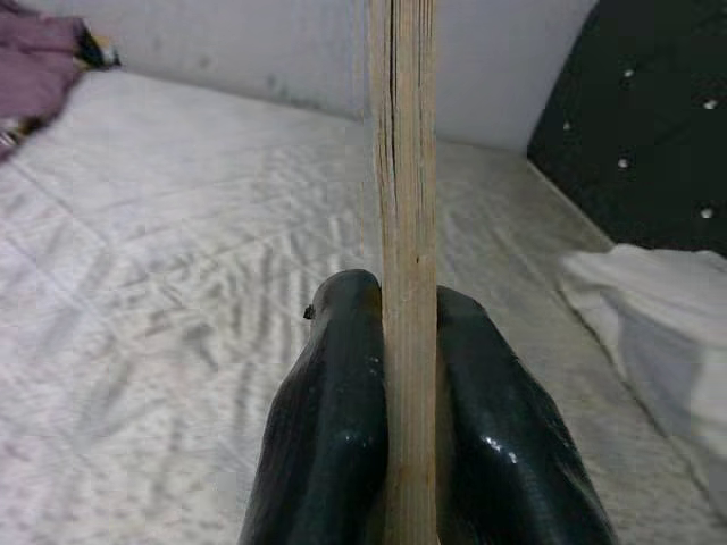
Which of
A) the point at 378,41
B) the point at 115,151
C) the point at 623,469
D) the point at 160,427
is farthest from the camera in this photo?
the point at 115,151

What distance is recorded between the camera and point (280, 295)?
65.6 centimetres

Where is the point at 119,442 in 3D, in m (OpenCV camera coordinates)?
(-0.234, 0.163, 0.433)

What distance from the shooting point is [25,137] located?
2.707ft

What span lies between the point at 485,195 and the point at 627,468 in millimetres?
741

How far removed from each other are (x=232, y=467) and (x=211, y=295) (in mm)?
252

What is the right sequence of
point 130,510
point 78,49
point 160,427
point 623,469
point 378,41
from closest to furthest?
point 378,41, point 130,510, point 160,427, point 623,469, point 78,49

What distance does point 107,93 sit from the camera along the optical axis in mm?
1076

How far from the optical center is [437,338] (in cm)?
7.1

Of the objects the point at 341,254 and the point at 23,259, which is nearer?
the point at 23,259

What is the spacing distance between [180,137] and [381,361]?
1049 mm

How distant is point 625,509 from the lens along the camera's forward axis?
20.52 inches

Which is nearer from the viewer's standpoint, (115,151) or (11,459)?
(11,459)

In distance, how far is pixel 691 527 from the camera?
53.0 centimetres

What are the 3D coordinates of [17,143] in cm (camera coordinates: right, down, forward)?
(-60.9, -22.2, 79.9)

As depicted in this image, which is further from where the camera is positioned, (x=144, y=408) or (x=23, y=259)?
(x=23, y=259)

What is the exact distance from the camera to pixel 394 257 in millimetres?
70

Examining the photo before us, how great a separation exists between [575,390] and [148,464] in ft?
1.84

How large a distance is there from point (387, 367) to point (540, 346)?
717 millimetres

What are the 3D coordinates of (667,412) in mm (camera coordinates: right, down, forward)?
(408, 193, 620)

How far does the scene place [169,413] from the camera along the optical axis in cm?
46.9

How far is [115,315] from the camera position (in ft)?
1.82

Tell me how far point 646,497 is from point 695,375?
174 mm
